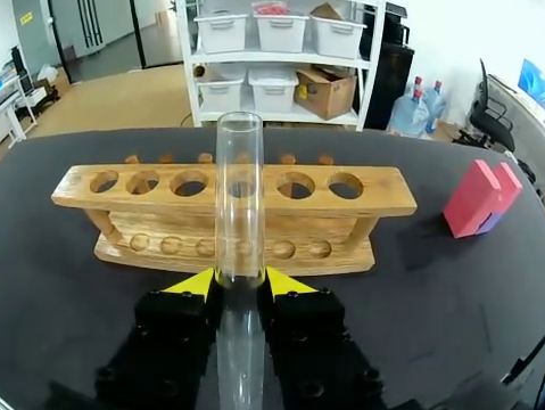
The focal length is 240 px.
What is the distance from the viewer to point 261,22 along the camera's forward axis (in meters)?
1.008

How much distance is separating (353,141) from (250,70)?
55.50 inches

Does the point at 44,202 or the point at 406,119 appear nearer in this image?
the point at 44,202

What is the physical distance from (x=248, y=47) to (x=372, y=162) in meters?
1.286

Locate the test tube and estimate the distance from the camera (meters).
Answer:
[239, 215], 0.096 meters

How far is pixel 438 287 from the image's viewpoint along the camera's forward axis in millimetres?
180

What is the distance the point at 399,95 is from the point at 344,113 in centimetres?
49.6

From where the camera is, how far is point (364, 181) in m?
0.137

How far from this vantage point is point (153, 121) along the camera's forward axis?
1.743 metres

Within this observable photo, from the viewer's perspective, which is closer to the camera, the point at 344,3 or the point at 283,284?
the point at 283,284

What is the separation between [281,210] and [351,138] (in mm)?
240

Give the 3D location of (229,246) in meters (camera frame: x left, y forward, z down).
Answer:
(0.017, 0.094, 0.017)

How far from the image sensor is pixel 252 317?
9.0cm

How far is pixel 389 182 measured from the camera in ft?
0.451

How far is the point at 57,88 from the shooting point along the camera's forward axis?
7.038 feet

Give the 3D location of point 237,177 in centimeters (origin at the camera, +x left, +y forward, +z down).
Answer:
(1.4, 9.7, -1.1)

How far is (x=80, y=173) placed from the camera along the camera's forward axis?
0.131 m

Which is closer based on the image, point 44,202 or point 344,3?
point 44,202
